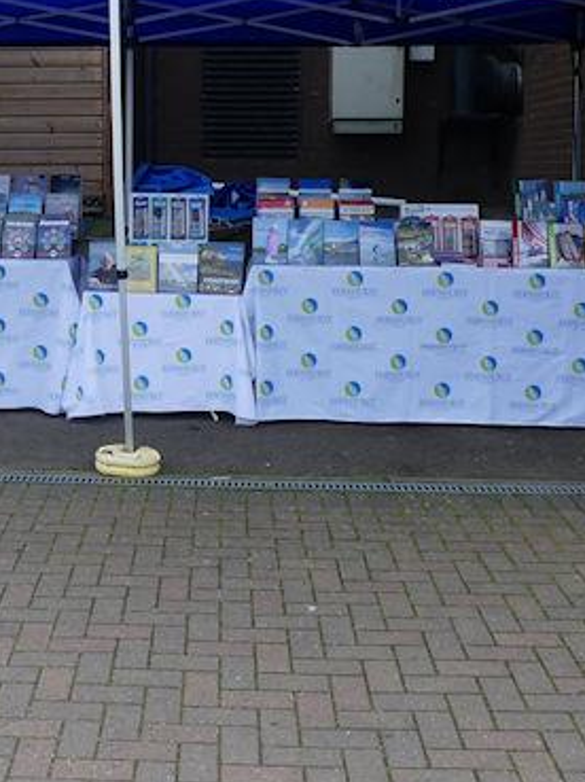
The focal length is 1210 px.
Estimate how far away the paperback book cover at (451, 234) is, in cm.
657.8
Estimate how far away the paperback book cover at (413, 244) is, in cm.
655.9
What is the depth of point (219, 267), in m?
6.578
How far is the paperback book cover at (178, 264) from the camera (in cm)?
659.0
